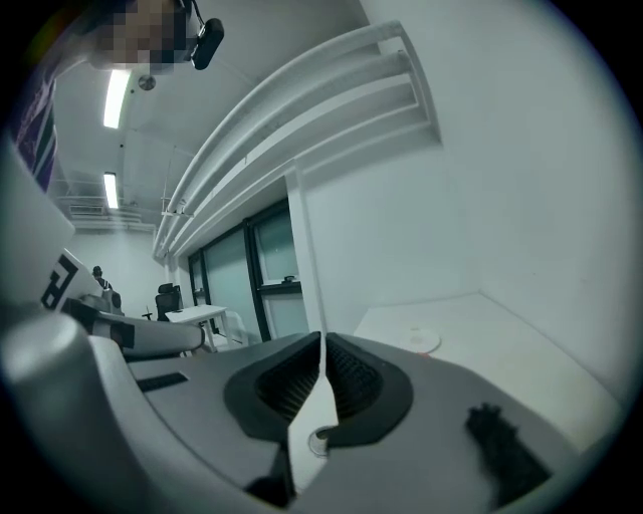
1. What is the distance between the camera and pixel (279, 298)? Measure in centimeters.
approximately 161.7 centimeters
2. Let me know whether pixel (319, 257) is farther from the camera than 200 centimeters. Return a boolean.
false
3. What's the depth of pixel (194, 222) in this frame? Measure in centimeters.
approximately 188.2 centimeters
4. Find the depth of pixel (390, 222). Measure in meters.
approximately 0.773 meters
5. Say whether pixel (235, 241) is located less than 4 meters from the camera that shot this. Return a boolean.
true
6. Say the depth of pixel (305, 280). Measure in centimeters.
approximately 100.9 centimeters
